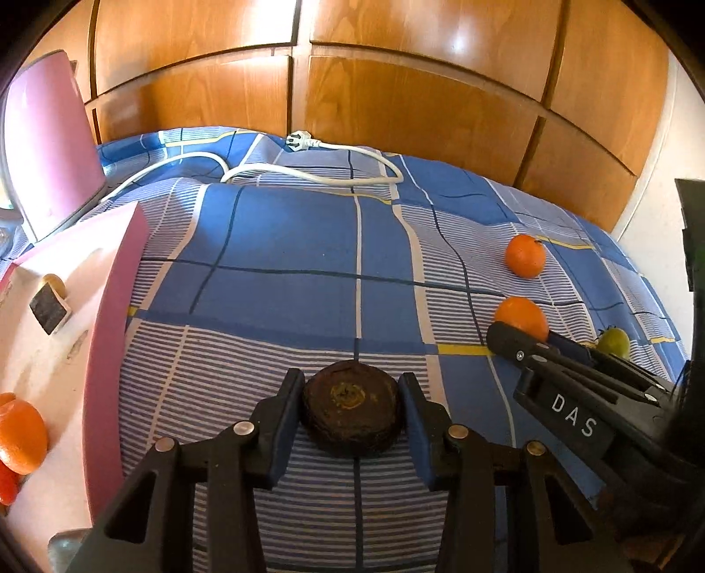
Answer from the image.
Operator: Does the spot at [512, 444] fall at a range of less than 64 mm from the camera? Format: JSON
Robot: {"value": false}
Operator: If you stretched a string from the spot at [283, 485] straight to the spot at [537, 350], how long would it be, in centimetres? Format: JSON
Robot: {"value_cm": 12.3}
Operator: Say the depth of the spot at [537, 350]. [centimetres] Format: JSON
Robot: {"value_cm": 10.1}
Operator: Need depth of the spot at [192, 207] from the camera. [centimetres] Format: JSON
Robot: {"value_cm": 18.8}
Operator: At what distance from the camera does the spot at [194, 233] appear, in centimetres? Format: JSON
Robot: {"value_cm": 18.0}
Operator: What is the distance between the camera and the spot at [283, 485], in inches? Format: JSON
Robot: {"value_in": 3.4}
